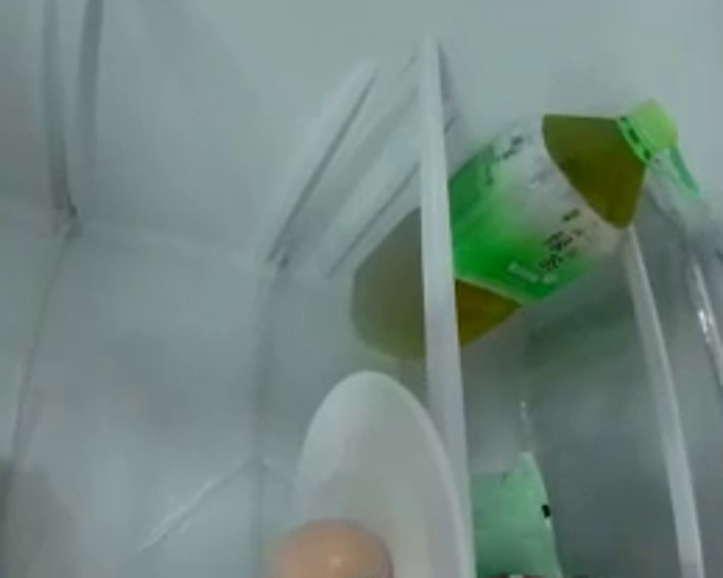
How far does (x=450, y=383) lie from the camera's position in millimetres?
125

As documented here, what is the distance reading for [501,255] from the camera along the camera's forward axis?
265 millimetres

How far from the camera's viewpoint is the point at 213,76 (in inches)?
10.83

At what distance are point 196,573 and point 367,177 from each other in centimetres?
33.7

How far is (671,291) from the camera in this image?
9.56 inches

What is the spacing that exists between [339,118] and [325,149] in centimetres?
2.9

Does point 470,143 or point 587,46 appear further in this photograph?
point 470,143

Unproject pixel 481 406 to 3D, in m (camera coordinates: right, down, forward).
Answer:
(0.125, 0.125, 0.427)

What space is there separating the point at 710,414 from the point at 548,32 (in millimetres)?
269

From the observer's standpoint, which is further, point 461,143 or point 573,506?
point 573,506

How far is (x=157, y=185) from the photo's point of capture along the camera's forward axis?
35.7cm

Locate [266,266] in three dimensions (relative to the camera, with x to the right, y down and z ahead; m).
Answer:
(-0.094, -0.023, 0.441)

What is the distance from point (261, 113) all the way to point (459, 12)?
0.467 feet

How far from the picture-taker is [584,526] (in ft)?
1.119

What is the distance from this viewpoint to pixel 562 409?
1.331 feet

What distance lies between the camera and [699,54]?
8.19 inches

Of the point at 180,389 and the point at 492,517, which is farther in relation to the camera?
the point at 180,389
